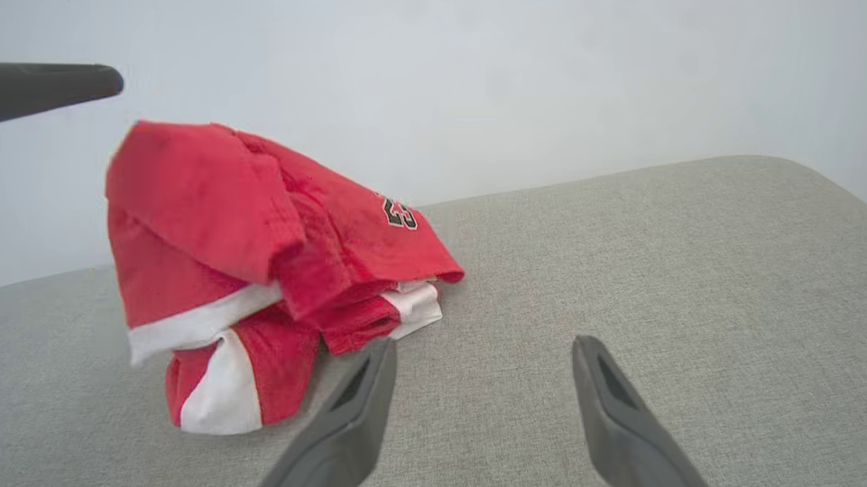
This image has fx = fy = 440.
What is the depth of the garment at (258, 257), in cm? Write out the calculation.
Actual size ≈ 13.3 cm
Endpoints: (171, 123), (317, 347)
Apparent size = √((317 − 171)² + (347 − 123)²) = 267 px
Distance from the camera = focal length × actual size ÷ apparent size = 440 × 13.3 ÷ 267 = 21.9 cm
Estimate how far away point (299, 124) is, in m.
0.55
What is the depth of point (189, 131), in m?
0.20
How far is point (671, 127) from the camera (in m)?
0.58
